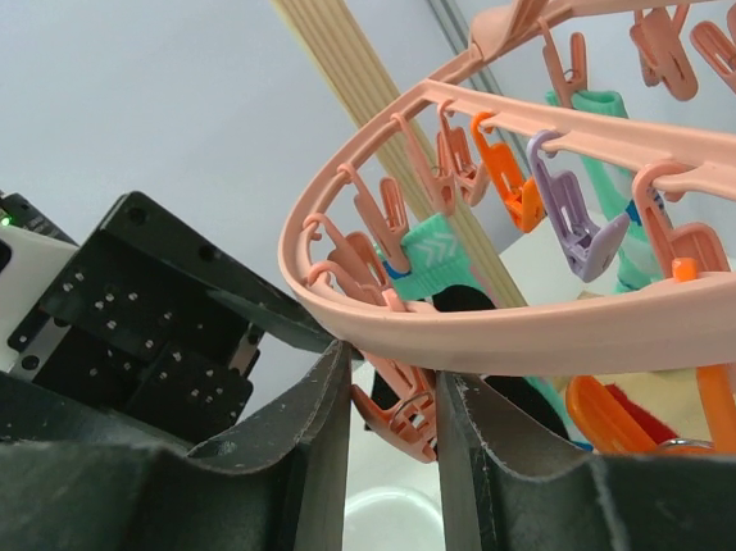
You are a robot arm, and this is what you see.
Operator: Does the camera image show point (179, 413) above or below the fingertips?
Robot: below
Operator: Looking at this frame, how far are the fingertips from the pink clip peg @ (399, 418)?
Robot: 2.6 centimetres
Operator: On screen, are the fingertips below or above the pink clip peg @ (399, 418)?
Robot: above
